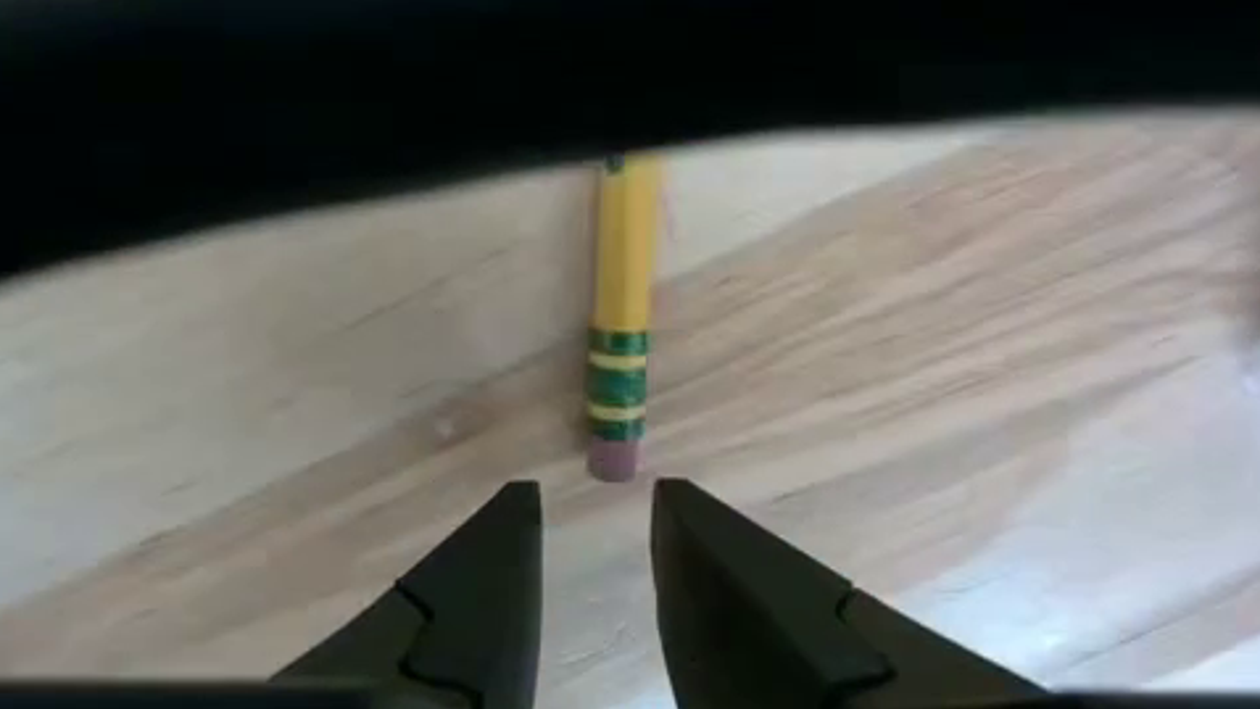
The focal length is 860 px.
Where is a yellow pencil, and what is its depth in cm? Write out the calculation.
Location: (628, 209)
Edge pixels: (611, 481), (630, 157)
Span in the image = √((630 - 611)² + (481 - 157)²) = 325 px
Physical span ≈ 4.3 cm
Distance from the camera = focal length · physical span / span in the image = 860 · 4.3 / 325 = 11.4 cm
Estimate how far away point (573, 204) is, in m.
0.11
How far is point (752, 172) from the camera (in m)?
0.11
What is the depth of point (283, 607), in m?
0.12
